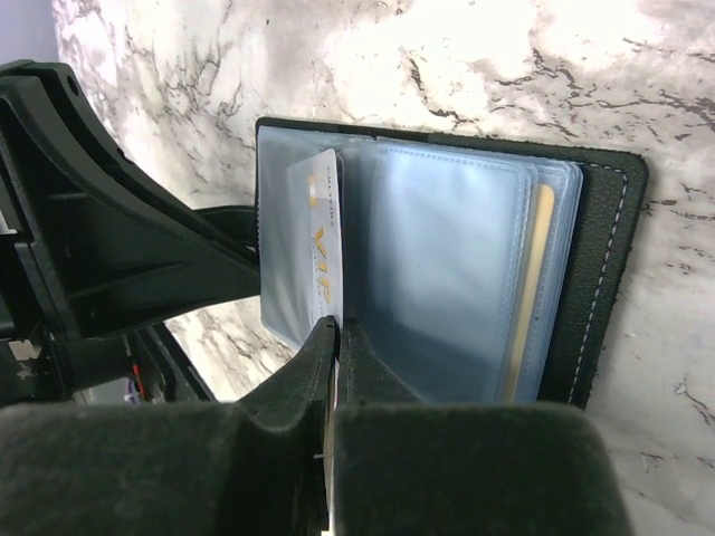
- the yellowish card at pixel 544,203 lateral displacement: 0.050 m right
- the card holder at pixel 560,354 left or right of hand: Right
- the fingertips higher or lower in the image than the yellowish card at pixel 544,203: Lower
